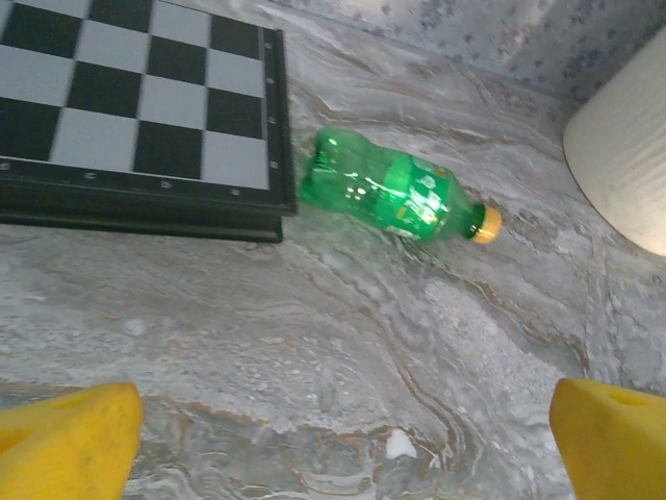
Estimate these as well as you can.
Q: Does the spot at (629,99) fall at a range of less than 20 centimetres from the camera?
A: no
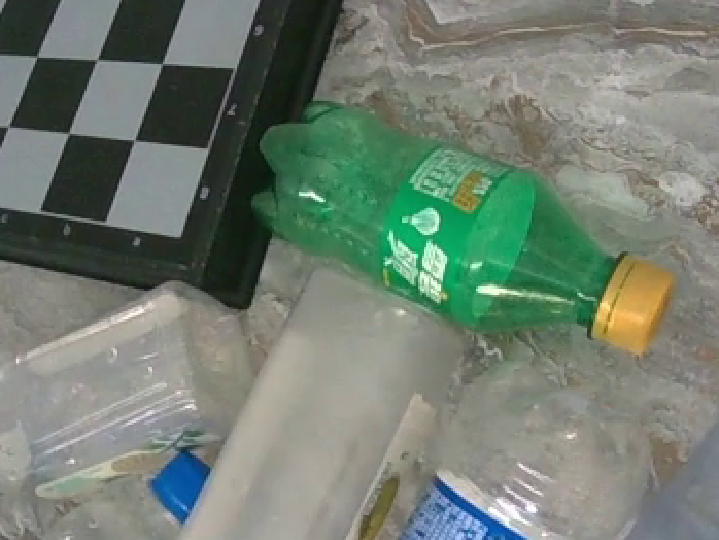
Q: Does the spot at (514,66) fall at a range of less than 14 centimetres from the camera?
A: no
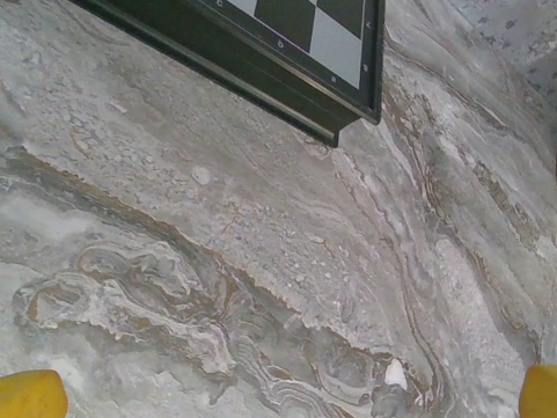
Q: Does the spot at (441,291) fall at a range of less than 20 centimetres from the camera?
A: no
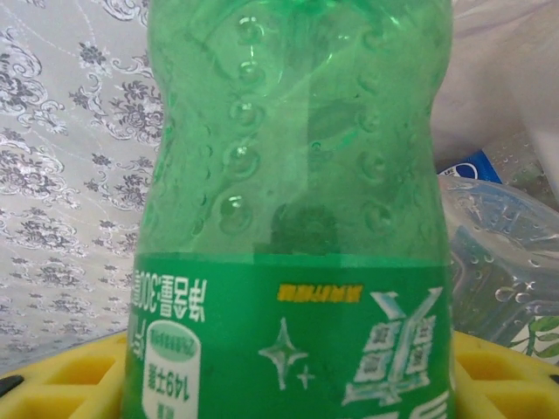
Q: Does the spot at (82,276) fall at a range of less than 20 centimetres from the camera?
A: no
